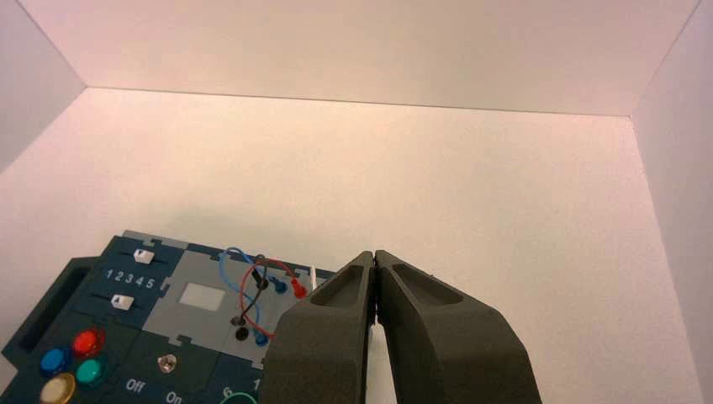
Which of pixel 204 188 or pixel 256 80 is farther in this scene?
pixel 256 80

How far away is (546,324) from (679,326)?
0.140m

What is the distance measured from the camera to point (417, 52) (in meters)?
0.569

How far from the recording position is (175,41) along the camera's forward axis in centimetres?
66.1

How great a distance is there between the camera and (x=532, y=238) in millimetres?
478

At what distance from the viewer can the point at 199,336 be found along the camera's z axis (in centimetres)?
37.4

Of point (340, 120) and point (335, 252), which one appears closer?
point (335, 252)

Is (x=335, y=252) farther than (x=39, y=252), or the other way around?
(x=39, y=252)

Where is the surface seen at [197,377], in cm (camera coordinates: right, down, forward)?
(-15.2, 17.2, 35.1)

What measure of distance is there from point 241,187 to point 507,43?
0.468 meters

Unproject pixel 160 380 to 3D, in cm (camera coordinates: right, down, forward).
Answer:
(-19.0, 17.6, 35.4)

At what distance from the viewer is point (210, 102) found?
73.7cm

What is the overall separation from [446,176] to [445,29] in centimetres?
21.9

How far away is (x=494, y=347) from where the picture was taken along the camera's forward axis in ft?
0.232

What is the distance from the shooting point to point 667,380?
1.219 ft

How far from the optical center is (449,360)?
0.228 feet

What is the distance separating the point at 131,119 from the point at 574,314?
0.846 m

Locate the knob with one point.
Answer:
(239, 397)
